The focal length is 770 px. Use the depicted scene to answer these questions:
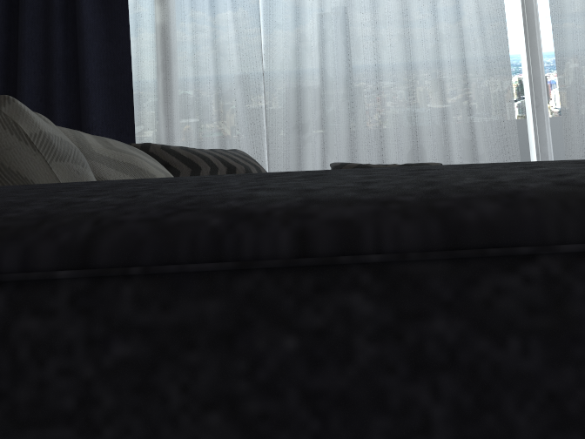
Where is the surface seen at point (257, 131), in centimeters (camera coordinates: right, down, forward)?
(-16, -40, 347)

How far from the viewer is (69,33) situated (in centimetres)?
353

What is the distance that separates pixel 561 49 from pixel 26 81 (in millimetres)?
2399

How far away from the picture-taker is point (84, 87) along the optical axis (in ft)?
11.3

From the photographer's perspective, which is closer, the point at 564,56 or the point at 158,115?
the point at 564,56

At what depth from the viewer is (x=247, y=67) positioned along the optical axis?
3.47 meters

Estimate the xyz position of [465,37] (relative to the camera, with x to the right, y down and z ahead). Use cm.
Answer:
(77, -80, 334)

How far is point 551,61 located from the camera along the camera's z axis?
11.5ft

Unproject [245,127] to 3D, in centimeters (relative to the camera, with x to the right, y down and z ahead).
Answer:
(-22, -42, 348)

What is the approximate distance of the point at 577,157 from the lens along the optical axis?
3.31 metres

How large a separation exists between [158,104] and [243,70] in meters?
0.43

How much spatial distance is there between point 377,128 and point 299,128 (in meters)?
0.35

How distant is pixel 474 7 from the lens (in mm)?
3364

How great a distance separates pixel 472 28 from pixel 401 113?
50 centimetres

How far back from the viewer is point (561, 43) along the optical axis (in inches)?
129

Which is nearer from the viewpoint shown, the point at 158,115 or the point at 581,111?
the point at 581,111

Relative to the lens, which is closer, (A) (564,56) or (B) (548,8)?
(A) (564,56)

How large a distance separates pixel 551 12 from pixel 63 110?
2.24m

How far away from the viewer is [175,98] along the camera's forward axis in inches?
137

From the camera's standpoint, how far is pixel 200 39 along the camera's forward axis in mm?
3497

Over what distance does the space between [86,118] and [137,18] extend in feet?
1.73
